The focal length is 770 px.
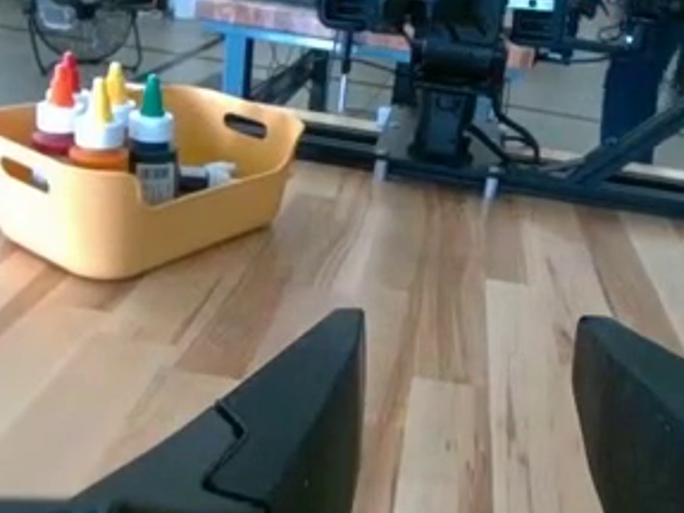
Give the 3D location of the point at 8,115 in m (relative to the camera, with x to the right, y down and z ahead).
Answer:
(-0.217, -0.093, 0.523)

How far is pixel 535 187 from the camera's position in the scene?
0.722 meters

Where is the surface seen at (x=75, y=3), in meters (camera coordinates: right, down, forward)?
(-1.523, -1.458, 4.521)

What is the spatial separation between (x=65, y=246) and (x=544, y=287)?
0.321m

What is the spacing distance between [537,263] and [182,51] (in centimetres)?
382.2

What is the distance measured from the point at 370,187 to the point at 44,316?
32.6 cm

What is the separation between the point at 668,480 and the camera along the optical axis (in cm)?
7.7

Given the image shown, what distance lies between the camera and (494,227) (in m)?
0.638

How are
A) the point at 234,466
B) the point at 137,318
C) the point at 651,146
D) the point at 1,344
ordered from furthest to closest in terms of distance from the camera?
the point at 651,146 → the point at 137,318 → the point at 1,344 → the point at 234,466

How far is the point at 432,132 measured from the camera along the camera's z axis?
73.9 centimetres

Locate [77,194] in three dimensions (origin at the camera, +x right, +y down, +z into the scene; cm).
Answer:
(-15.4, -3.7, 46.9)

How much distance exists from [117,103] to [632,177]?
522 millimetres

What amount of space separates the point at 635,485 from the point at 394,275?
0.459 metres

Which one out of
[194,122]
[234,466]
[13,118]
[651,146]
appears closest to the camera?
[234,466]

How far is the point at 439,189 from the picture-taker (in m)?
0.711

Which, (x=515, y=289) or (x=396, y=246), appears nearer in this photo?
(x=515, y=289)

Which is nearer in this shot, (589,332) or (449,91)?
(589,332)

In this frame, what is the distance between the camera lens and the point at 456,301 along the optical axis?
518 millimetres

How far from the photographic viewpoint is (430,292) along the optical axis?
0.526 m

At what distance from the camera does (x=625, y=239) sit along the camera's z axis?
64.1 cm

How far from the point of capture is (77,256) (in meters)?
0.493

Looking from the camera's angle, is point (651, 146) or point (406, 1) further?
point (651, 146)

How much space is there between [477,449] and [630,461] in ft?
1.002
